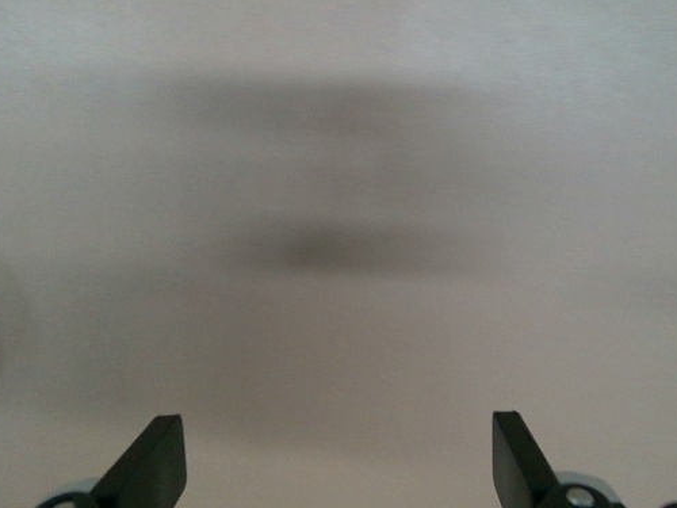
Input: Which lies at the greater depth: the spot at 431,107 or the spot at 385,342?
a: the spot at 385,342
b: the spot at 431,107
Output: a: the spot at 385,342
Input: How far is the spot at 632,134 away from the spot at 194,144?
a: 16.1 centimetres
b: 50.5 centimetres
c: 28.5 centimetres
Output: c: 28.5 centimetres
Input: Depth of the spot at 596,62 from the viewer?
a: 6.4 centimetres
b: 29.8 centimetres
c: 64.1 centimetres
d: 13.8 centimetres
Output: b: 29.8 centimetres
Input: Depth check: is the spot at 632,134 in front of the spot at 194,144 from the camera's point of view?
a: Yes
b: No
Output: a: Yes
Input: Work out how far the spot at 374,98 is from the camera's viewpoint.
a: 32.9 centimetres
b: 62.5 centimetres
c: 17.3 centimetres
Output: a: 32.9 centimetres
